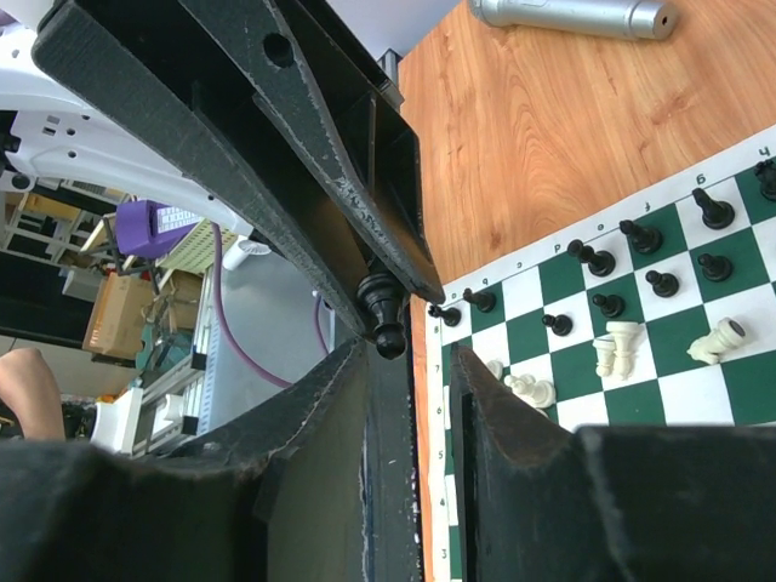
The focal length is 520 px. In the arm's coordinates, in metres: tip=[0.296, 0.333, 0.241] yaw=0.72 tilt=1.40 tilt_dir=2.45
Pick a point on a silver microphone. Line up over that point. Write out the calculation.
Silver microphone: at (623, 24)
Going straight down, the gripper lands at: (406, 351)
Offset right in the picture ≈ 0.026 m
Offset up in the picture ≈ 0.301 m
Picture right, in the arm's axes = (cos(yaw), sin(yaw)) = (cos(0.72), sin(0.72)) = (0.752, 0.659)
Picture up, in the arm's axes = (-sin(yaw), cos(yaw)) = (-0.659, 0.752)
Move = offset right × picture right + offset up × picture up = 0.026 × (0.752, 0.659) + 0.301 × (-0.659, 0.752) = (-0.179, 0.243) m
Goal = tip + move = (0.296, 0.333) + (-0.179, 0.243) = (0.117, 0.576) m
Distance to move = √((-0.179)² + 0.243²) = 0.302 m
Lined up before the move (within 0.02 m)? 0.302 ≥ 0.02, so no
